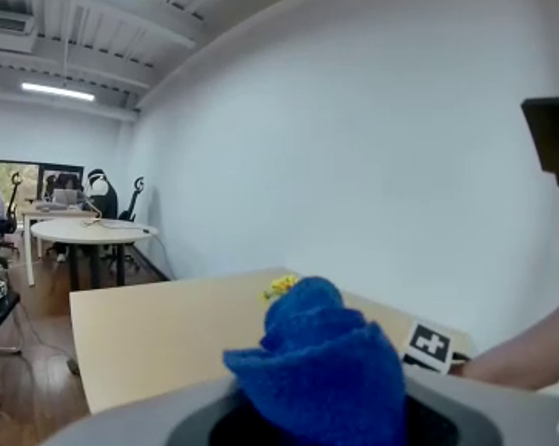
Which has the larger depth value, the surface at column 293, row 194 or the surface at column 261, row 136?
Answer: the surface at column 261, row 136
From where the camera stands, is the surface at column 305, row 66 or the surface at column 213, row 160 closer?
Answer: the surface at column 305, row 66
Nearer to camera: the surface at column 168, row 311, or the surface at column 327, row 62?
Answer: the surface at column 168, row 311
